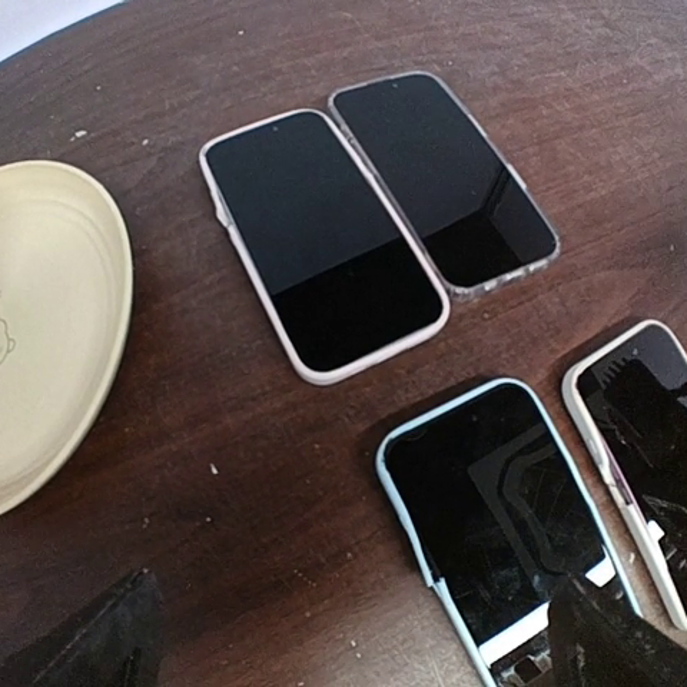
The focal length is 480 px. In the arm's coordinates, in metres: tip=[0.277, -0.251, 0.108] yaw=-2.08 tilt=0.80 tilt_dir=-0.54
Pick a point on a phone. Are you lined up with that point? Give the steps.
Phone: at (347, 286)
Spot straight below the gripper: (347, 575)
Gap right in the image ~ -0.002 m
Gap up in the image ~ 0.123 m
Image right, in the arm's axes = (cos(yaw), sin(yaw)) = (cos(-2.08), sin(-2.08)) = (-0.487, -0.873)
Image up, in the arm's axes = (-sin(yaw), cos(yaw)) = (0.873, -0.487)
Move = gap right * image right + gap up * image up = -0.002 * (-0.487, -0.873) + 0.123 * (0.873, -0.487) = (0.108, -0.058) m
Target = tip + move = (0.277, -0.251) + (0.108, -0.058) = (0.385, -0.309) m
Length of the move = sqrt(0.108**2 + (-0.058)**2) = 0.123 m
Lined up (within 0.02 m)? 0.123 >= 0.02, so no
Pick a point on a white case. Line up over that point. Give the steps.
White case: at (318, 378)
Spot straight below the gripper: (347, 575)
Gap right in the image ~ -0.013 m
Gap up in the image ~ 0.081 m
Image right, in the arm's axes = (cos(yaw), sin(yaw)) = (cos(-2.08), sin(-2.08)) = (-0.487, -0.873)
Image up, in the arm's axes = (-sin(yaw), cos(yaw)) = (0.873, -0.487)
Move = gap right * image right + gap up * image up = -0.013 * (-0.487, -0.873) + 0.081 * (0.873, -0.487) = (0.077, -0.028) m
Target = tip + move = (0.277, -0.251) + (0.077, -0.028) = (0.354, -0.279) m
Length of the move = sqrt(0.077**2 + (-0.028)**2) = 0.082 m
Lined up already (within 0.02 m)? 0.082 >= 0.02, so no
